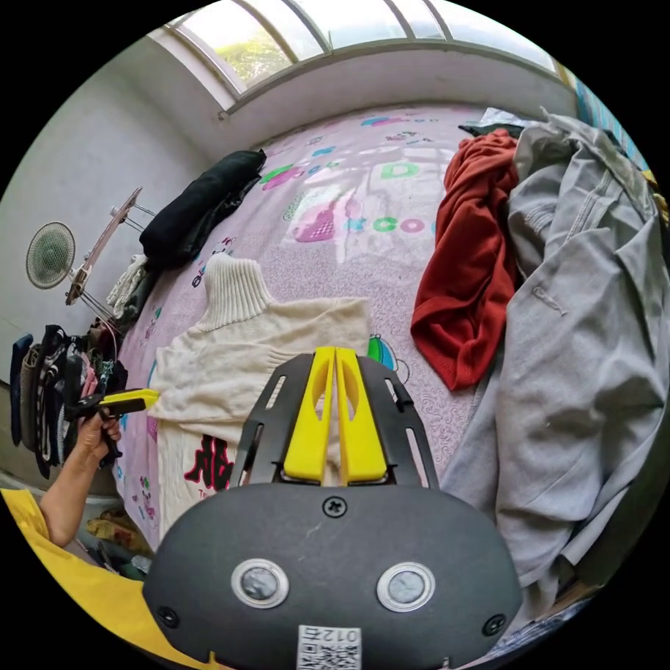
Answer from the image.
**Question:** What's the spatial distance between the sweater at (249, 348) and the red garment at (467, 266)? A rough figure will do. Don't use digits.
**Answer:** Two hundred ninety millimetres

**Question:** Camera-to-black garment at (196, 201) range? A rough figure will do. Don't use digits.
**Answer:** Five hundred nine millimetres

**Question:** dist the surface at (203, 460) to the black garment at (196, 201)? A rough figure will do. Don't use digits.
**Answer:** Seven hundred forty-two millimetres

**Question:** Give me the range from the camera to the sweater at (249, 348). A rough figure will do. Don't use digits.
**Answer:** Two hundred seventy-two millimetres

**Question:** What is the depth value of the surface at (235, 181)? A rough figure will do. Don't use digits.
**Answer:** Five hundred eighty millimetres

